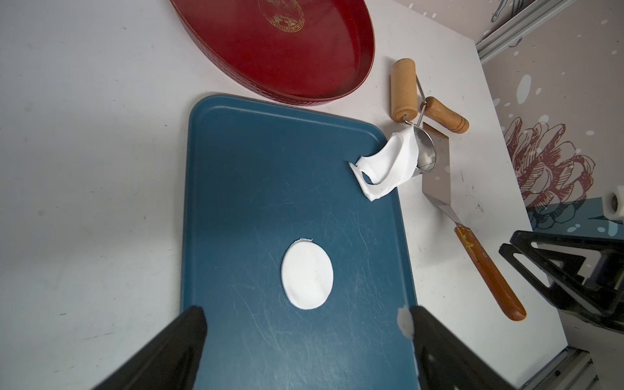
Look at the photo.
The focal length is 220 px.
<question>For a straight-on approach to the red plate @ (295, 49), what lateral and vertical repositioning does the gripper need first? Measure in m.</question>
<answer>0.017 to the left; 0.115 up</answer>
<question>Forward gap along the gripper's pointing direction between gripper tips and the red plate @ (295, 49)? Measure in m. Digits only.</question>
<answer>0.300</answer>
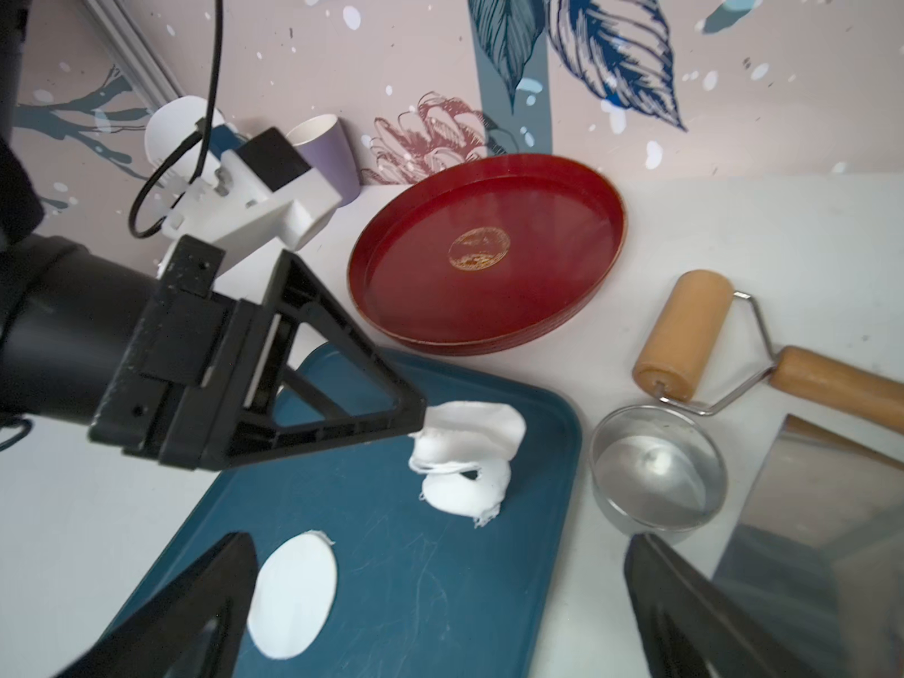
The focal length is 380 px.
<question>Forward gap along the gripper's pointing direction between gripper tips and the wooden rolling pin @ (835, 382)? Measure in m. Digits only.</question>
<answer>0.128</answer>
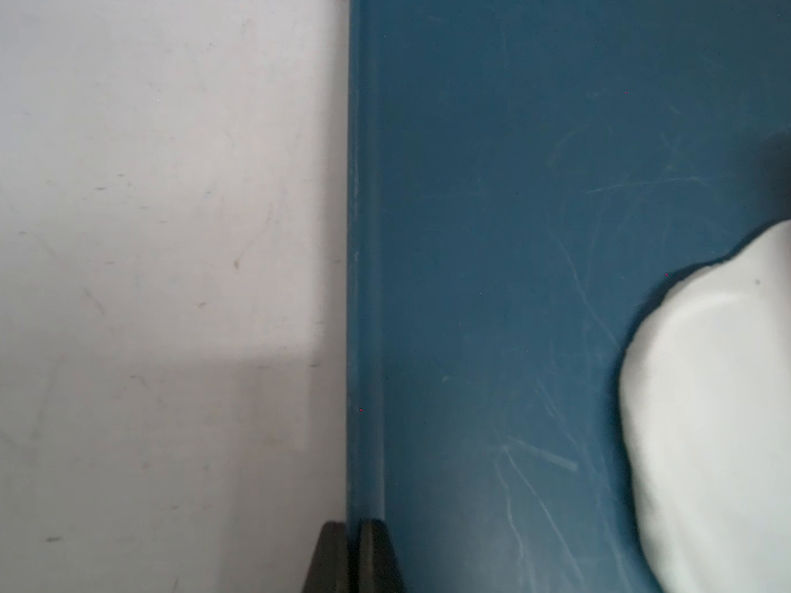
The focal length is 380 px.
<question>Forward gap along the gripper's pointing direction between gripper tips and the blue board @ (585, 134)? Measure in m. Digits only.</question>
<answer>0.061</answer>
